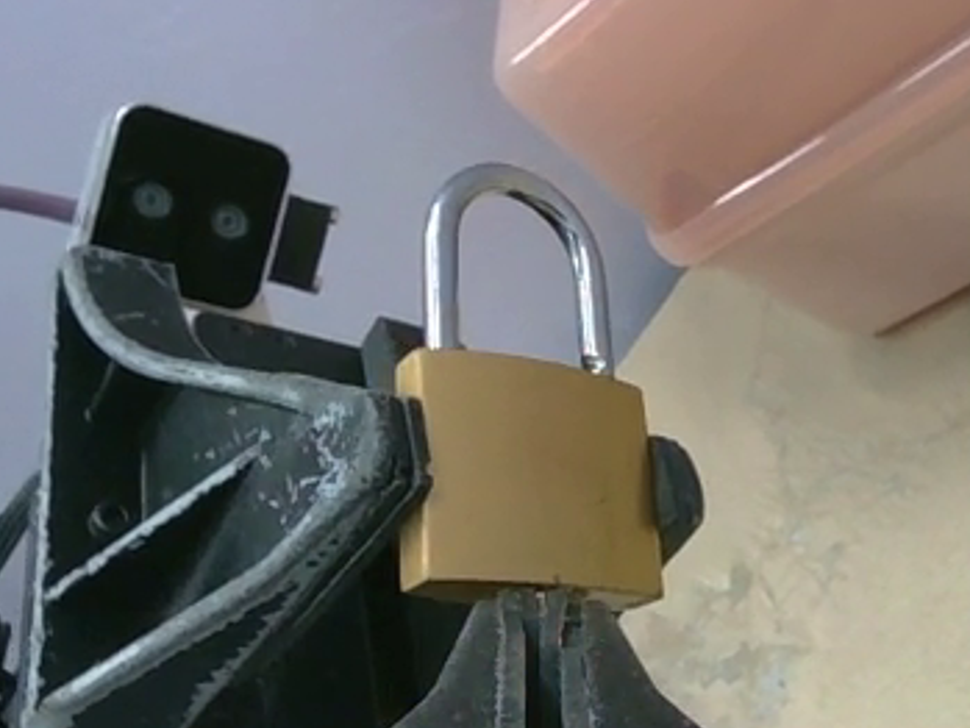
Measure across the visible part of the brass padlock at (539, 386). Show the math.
Physical size ≈ 3.3 cm
Opposite edges: (399, 390), (629, 384)
Size in the image = √((629 − 399)² + (390 − 384)²) = 230 px
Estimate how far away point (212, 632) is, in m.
0.164
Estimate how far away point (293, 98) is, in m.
0.586
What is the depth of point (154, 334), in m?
0.216
